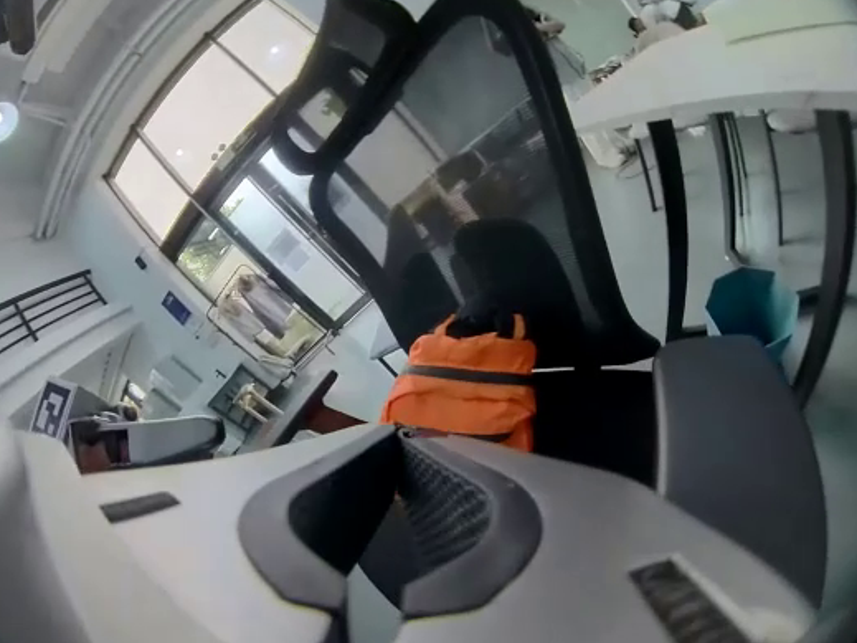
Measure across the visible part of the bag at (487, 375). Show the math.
Physical size ≈ 16.4 cm
Edge pixels: (409, 360), (531, 384)
Apparent size = √((531 − 409)² + (384 − 360)²) = 124 px
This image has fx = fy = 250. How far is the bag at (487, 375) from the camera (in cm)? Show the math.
Depth = focal length × physical size / apparent size = 250 × 16.4 / 124 = 33.1 cm
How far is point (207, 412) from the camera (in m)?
2.898
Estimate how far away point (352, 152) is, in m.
0.408
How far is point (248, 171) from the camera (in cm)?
265.3
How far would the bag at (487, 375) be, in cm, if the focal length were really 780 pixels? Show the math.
Depth = focal length × physical size / apparent size = 780 × 16.4 / 124 = 103.2 cm
